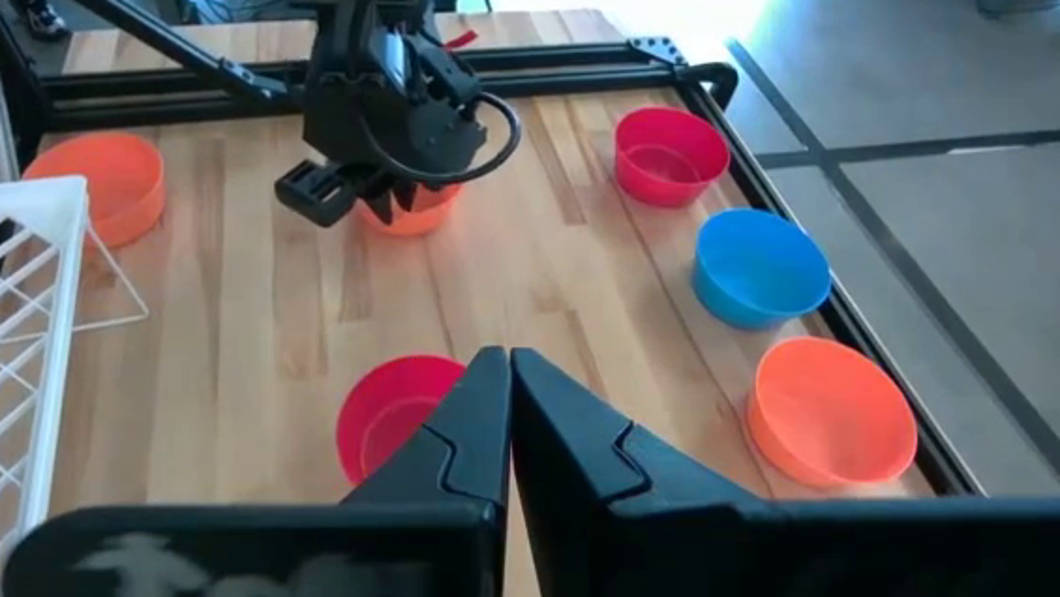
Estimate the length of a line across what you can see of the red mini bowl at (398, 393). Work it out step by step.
Real size ≈ 9.9 cm
Edges: (338, 455), (436, 356)
Size in the image = √((436 - 338)² + (455 - 356)²) = 139 px
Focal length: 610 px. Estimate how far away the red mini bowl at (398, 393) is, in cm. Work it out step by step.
Distance from the camera = focal length · real size / size in the image = 610 · 9.9 / 139 = 43.4 cm
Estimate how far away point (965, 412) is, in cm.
153.2
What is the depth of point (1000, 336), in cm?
168.6
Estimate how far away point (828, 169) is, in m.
2.065
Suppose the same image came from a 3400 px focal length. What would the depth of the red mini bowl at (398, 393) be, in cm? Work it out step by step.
Distance from the camera = focal length · real size / size in the image = 3400 · 9.9 / 139 = 242.2 cm
